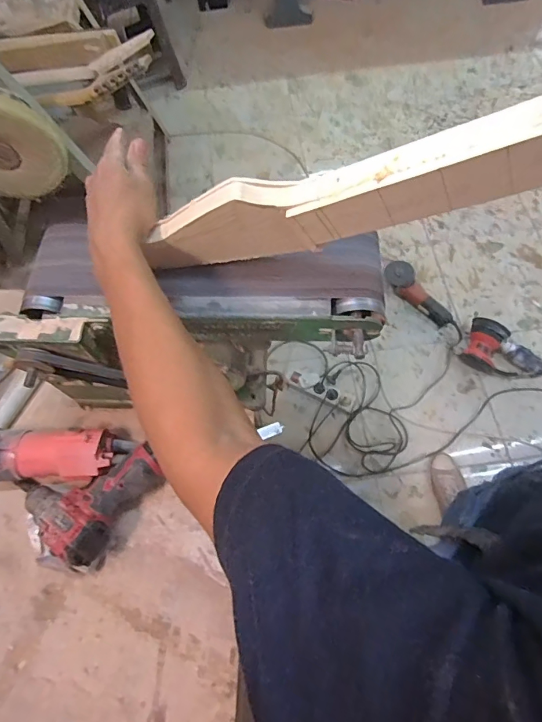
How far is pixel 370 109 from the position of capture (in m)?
1.926

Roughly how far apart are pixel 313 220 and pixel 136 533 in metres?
0.510

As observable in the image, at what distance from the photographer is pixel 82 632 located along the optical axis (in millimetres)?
595

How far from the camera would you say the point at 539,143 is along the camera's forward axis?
27.8cm

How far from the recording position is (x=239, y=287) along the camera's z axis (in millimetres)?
471

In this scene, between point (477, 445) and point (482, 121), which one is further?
point (477, 445)

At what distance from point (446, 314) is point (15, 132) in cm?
131.4

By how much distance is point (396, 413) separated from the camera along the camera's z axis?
4.575 feet

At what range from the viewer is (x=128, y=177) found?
412 mm

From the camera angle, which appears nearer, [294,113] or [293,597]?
[293,597]

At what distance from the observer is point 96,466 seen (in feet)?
2.024

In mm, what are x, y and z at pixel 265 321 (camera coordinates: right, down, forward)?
(-7, -45, 465)

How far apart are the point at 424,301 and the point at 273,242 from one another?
1.176 metres

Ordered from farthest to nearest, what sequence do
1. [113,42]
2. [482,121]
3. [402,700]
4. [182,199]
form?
[182,199]
[113,42]
[482,121]
[402,700]

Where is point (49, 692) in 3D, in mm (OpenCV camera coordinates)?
(-274, 404, 574)

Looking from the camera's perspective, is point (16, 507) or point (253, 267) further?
point (16, 507)

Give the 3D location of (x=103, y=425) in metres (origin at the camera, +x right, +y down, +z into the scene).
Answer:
(-0.266, 0.098, 0.696)

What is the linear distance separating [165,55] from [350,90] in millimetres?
889

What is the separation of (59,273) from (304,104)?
1876mm

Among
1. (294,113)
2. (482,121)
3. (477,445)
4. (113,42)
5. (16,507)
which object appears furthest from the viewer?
(294,113)

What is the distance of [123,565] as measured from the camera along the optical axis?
62.5 cm

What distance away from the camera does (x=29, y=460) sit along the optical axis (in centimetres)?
61.4

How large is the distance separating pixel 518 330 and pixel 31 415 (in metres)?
1.434
